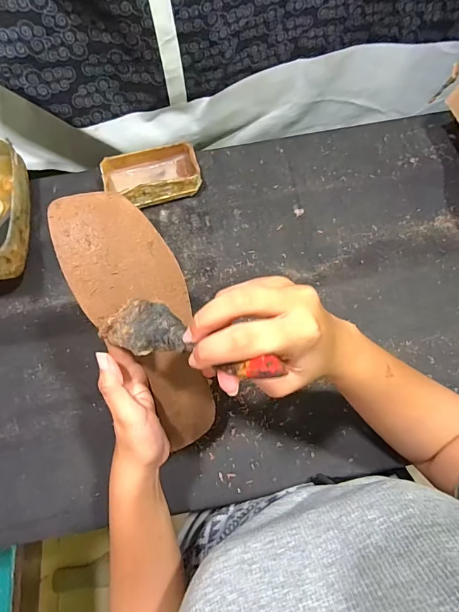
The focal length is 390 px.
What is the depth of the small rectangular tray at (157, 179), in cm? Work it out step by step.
Endpoints: (103, 187), (200, 168)
Actual span ≈ 13.6 cm
Span in the image = √((200 - 103)² + (187 - 168)²) = 99 px
Depth = focal length · actual span / span in the image = 390 · 13.6 / 99 = 53.6 cm
